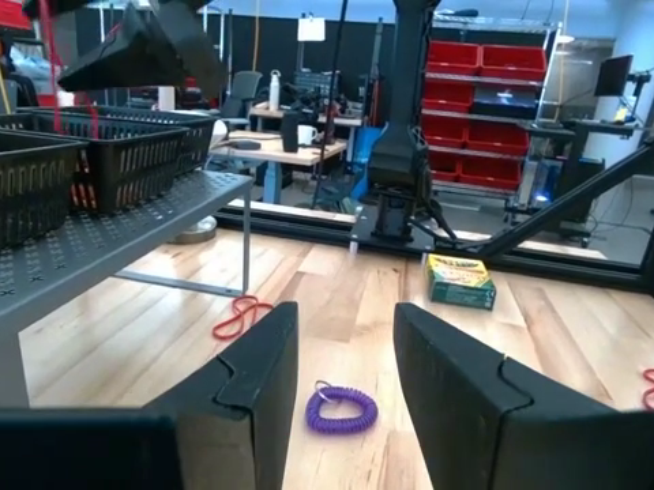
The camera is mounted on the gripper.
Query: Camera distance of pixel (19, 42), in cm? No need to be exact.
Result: 231 cm.
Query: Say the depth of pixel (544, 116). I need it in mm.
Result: 3800 mm.
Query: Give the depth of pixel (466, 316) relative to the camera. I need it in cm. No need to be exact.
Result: 51 cm.
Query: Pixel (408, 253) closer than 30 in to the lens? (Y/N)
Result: Y.
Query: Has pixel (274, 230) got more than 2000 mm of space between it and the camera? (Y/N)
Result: N.
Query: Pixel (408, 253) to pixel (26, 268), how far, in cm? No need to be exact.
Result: 53 cm.
